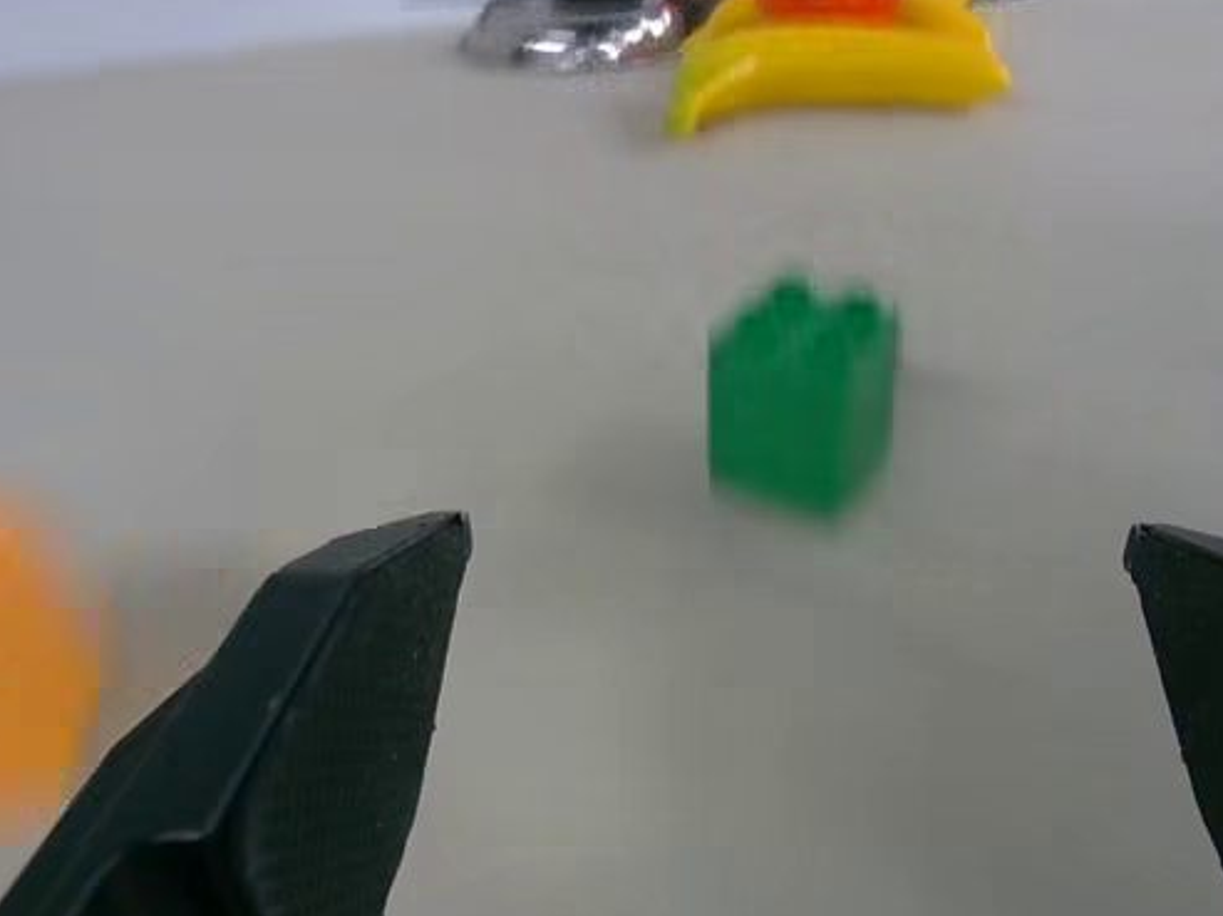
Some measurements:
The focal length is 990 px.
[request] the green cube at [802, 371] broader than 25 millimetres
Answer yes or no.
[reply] yes
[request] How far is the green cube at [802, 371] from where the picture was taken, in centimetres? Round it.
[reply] 19 centimetres
